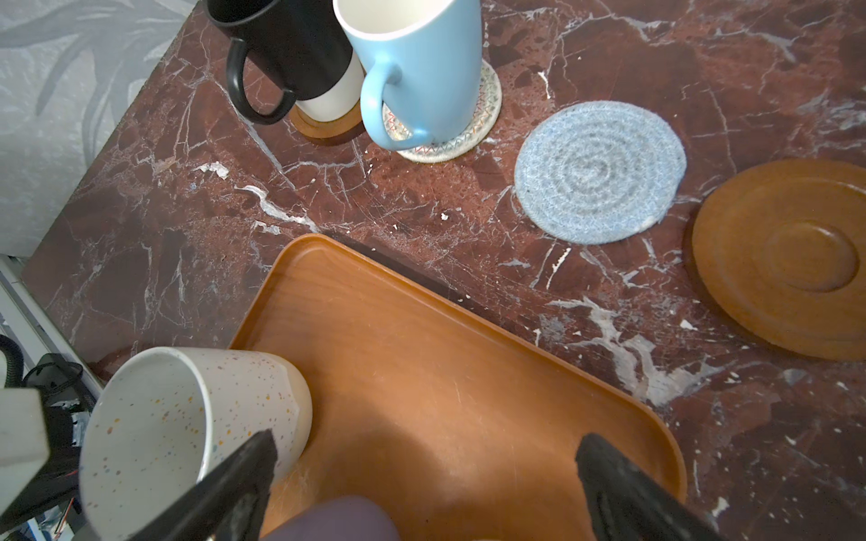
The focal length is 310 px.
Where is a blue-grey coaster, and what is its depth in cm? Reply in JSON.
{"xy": [600, 172], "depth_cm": 21.5}
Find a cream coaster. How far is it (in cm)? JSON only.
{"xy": [468, 135], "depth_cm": 25.1}
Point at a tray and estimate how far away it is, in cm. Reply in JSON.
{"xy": [422, 350], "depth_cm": 22.3}
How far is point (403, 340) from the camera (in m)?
0.229
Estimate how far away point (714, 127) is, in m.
0.208
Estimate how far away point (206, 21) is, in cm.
41.6
